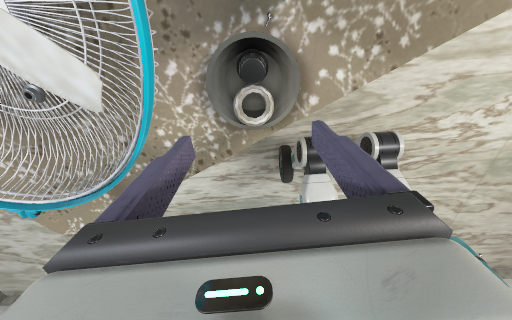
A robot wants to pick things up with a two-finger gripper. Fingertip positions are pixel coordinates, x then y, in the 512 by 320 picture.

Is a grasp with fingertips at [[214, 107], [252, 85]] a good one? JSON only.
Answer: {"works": false, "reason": "finger_hits_object"}

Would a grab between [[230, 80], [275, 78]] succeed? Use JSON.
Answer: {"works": true}

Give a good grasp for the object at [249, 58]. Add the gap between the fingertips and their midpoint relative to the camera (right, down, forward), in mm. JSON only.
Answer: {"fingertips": [[229, 85], [277, 83]], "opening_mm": 63, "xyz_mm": [-3, -101, 275]}

